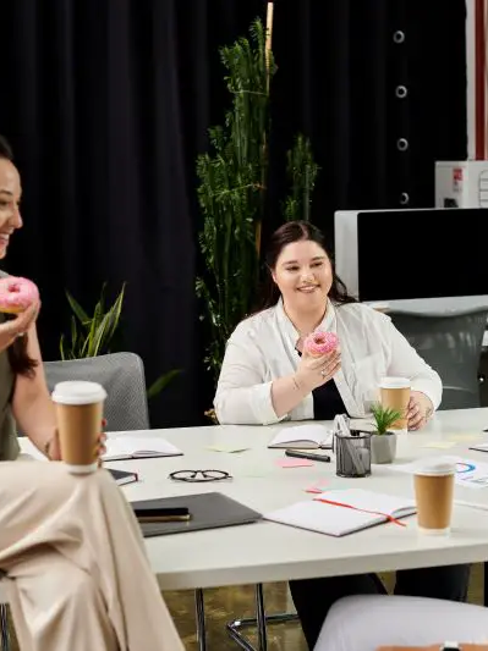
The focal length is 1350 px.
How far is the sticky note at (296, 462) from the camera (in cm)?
303.7
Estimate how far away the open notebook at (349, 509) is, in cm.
259.6
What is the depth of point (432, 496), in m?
2.46
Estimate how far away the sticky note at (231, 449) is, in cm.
321.1
